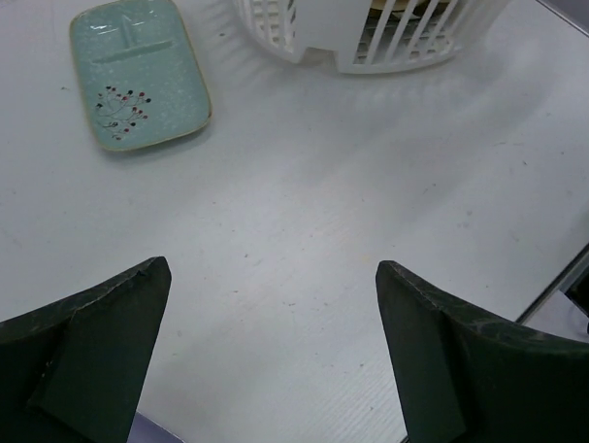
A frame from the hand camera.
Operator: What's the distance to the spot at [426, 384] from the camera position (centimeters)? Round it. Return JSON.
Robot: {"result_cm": 10}
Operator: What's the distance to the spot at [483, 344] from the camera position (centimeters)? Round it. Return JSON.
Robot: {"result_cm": 7}
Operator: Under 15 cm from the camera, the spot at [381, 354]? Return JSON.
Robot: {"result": false}
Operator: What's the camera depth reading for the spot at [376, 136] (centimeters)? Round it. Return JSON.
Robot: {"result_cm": 45}
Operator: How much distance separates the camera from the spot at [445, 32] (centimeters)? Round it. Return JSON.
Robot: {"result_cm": 45}
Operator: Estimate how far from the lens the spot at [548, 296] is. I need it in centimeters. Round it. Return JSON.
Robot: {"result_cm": 39}
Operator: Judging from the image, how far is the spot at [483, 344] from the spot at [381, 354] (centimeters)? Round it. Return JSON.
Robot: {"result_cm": 32}
